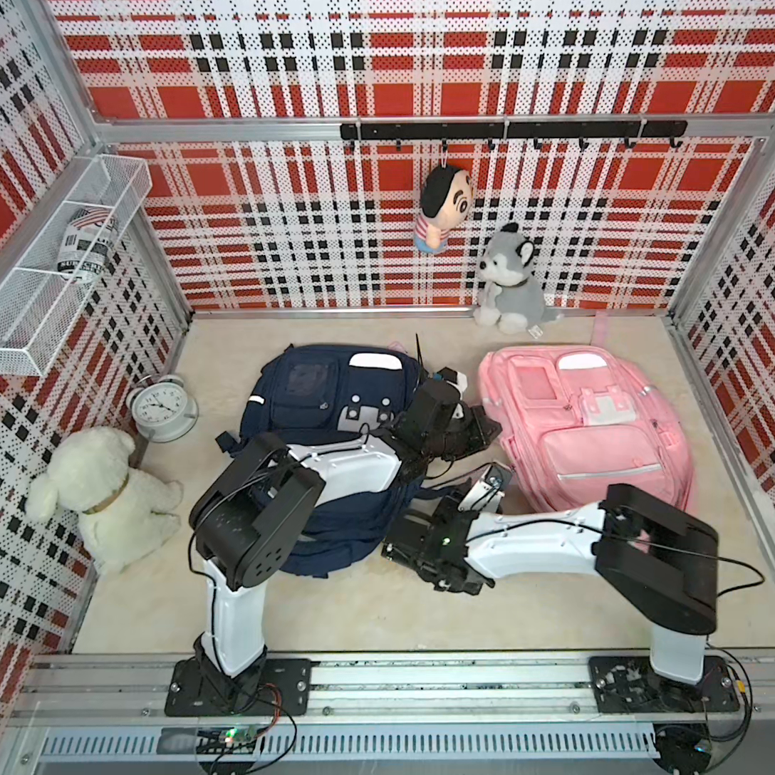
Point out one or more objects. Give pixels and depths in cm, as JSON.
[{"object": "white wire mesh shelf", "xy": [19, 331], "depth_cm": 69.4}, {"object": "cream teddy bear plush", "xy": [124, 516], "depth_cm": 81.4}, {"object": "grey white husky plush", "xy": [509, 289], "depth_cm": 111.5}, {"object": "green circuit board", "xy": [239, 737], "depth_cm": 70.5}, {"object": "cartoon boy doll", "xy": [446, 192], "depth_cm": 92.1}, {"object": "striped can on shelf", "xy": [89, 238], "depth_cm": 76.3}]
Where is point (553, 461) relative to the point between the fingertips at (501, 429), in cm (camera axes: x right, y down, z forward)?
8.7, 5.2, -1.7
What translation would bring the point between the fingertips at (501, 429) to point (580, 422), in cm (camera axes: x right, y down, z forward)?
15.9, -0.5, 6.5
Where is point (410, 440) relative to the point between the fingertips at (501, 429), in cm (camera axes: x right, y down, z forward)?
-15.7, -0.5, -15.7
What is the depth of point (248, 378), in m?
1.131
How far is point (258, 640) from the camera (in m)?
0.643
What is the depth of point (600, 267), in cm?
121.3
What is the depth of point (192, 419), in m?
1.030
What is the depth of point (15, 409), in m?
0.750
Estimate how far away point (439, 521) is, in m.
0.797
